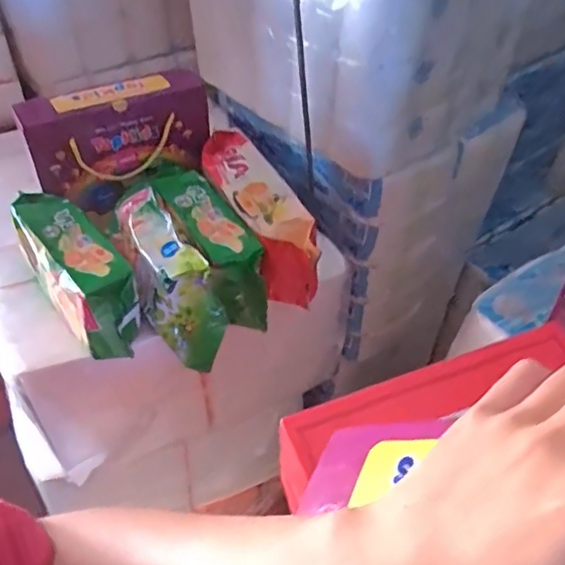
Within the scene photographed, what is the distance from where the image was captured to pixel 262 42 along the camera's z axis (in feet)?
2.952

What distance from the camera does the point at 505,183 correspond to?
146.3 cm

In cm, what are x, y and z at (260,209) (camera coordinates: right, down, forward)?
(-2.9, -9.3, 71.4)

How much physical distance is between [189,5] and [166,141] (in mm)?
406

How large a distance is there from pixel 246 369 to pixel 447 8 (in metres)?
0.569

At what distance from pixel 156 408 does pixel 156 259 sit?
24.6cm

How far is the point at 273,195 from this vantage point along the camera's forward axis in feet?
2.404

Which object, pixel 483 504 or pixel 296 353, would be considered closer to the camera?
pixel 483 504

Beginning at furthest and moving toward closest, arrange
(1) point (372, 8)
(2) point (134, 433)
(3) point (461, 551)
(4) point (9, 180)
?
(4) point (9, 180) → (2) point (134, 433) → (1) point (372, 8) → (3) point (461, 551)

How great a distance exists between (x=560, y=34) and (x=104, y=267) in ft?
3.176

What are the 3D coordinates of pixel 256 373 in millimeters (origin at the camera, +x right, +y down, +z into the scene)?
(-39, 141, 867)

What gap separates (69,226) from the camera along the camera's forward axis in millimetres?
707

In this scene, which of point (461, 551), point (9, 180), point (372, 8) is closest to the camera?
point (461, 551)

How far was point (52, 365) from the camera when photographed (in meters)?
0.679

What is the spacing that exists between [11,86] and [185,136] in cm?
45.0

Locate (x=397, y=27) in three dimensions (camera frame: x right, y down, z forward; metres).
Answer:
(0.142, -0.313, 0.687)

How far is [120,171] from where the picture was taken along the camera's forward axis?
0.790 meters

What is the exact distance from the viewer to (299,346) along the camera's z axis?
867 mm

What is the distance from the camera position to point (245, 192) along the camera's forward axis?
75.1 cm

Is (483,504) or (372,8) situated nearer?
(483,504)

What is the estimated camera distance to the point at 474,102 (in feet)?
2.998

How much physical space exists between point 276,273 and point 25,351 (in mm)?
333
